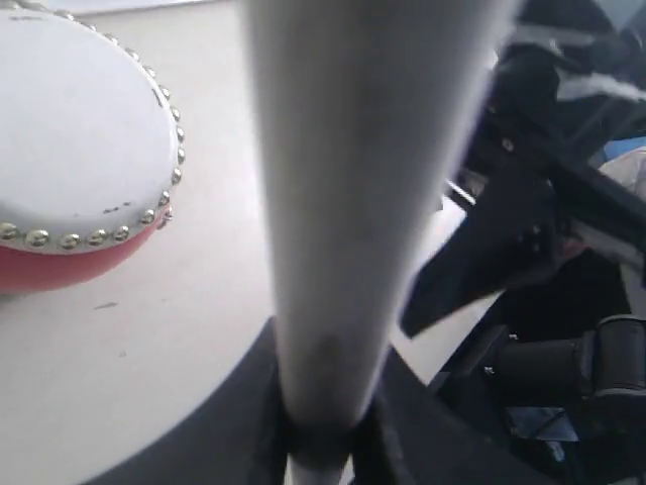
Which is nearer to us in this shot, pixel column 482, row 348 or pixel column 216, row 346?
=> pixel column 216, row 346
When you look at this picture and think about how far things are from the camera, which would you say is nearer, pixel column 221, row 408 or pixel column 188, row 21?
=> pixel column 221, row 408
Is pixel column 38, row 180 more remote from the camera than pixel column 580, row 373? Answer yes or no.
=> no
Give the depth of pixel column 158, row 313 relative to the camera.
=> roughly 33.4 cm
Please estimate how far pixel column 188, row 21 lies from pixel column 221, row 408.
=> roughly 41.8 cm
